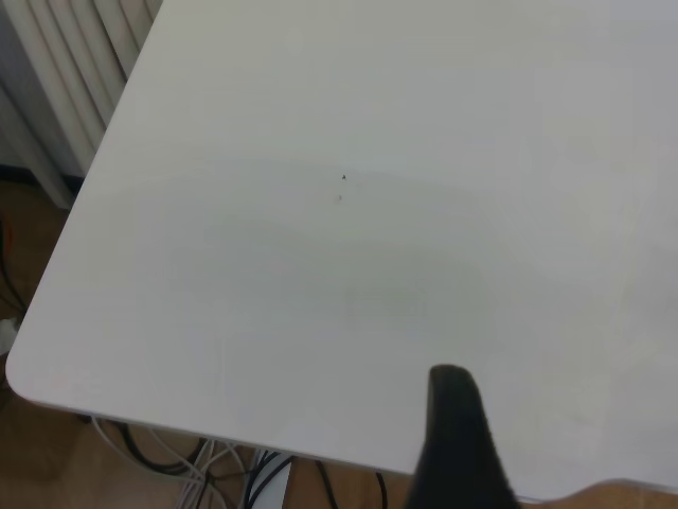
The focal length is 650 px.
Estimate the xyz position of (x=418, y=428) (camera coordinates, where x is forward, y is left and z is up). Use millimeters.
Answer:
(102, -11, -26)

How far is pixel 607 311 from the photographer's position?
0.512m

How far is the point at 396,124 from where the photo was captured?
60.0 centimetres

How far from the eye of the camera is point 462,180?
57.0cm

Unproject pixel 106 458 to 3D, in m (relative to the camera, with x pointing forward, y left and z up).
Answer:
(1.413, 0.517, -0.424)

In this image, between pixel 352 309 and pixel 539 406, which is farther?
pixel 352 309

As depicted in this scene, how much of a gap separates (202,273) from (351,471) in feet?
3.072

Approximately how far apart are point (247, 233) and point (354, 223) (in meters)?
0.091

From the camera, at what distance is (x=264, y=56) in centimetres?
64.1

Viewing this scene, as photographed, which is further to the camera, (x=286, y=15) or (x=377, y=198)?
(x=286, y=15)

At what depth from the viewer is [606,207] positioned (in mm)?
555

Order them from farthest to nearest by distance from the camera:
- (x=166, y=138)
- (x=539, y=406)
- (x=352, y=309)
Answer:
(x=166, y=138), (x=352, y=309), (x=539, y=406)

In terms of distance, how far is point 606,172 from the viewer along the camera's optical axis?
1.876 feet

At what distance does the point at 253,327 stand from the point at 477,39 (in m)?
0.365

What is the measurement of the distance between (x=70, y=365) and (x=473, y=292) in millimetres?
318

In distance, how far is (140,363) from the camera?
499 mm

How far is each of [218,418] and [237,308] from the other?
8.8 centimetres

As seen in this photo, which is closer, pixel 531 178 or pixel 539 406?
pixel 539 406

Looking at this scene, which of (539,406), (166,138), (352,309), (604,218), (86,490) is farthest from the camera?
(86,490)

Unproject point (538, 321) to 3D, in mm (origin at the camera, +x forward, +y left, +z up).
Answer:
(509, -150, -47)

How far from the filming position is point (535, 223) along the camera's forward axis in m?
0.549

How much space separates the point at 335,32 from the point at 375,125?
124 mm

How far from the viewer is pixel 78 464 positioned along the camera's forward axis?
1.408m
